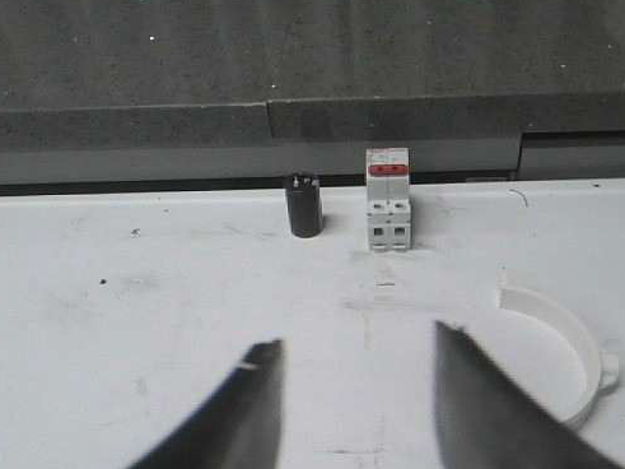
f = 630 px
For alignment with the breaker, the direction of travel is right.
